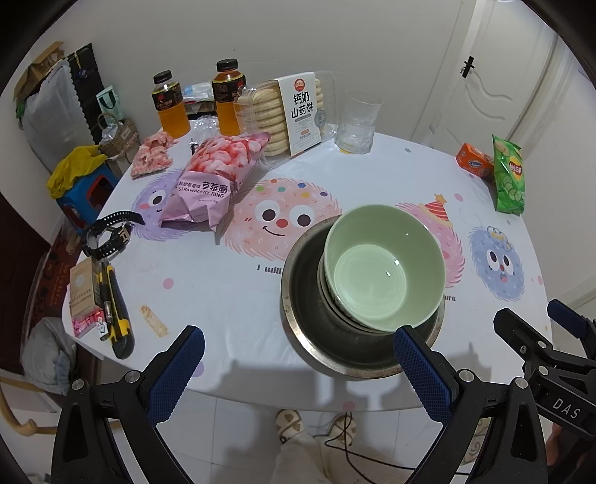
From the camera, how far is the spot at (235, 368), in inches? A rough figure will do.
9 in.
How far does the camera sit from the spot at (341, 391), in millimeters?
221 mm.
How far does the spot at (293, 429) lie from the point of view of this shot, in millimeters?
678 mm.
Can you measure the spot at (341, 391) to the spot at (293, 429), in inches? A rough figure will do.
26 in.
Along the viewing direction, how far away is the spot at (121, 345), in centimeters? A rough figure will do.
20 cm.
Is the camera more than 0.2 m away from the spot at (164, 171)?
Yes.
